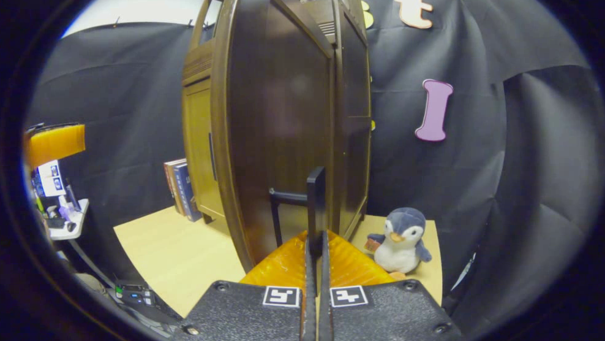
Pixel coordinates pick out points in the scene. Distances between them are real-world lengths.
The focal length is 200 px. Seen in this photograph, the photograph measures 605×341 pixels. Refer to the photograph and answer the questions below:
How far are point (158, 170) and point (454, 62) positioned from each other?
162.6 centimetres

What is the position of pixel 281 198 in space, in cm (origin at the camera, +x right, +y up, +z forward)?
(-1.6, -2.5, 15.1)

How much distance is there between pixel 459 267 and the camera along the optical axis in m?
0.713

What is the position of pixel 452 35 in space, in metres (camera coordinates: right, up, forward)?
(0.719, 0.724, 0.503)

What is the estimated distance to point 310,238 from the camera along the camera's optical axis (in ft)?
0.416

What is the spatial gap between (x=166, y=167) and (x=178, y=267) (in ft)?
1.487

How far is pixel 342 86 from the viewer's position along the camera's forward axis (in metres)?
0.287

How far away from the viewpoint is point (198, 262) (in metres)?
0.462

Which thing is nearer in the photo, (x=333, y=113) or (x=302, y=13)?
(x=302, y=13)

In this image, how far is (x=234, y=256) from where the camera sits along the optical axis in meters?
0.521

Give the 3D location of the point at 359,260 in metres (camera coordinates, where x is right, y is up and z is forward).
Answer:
(0.032, -0.060, 0.100)

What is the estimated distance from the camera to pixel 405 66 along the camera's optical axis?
0.648 m

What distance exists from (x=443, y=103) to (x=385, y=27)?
48.7 cm

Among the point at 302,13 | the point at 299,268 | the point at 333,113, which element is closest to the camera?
the point at 299,268

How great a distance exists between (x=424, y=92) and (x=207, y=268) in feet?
3.488

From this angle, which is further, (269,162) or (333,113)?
(333,113)

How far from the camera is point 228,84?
0.347ft

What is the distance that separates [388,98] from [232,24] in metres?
0.785

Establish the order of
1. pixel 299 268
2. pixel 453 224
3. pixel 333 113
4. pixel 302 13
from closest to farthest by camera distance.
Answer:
pixel 299 268, pixel 302 13, pixel 333 113, pixel 453 224

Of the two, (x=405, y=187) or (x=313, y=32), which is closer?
(x=313, y=32)

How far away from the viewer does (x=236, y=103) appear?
11.5 centimetres

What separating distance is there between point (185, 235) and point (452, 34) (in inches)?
60.64

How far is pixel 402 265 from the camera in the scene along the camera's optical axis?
342 millimetres
